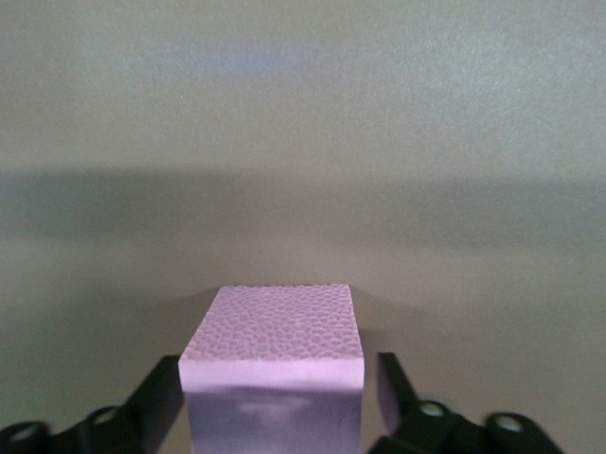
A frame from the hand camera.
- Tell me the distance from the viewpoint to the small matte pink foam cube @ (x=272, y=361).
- ~11.6 cm
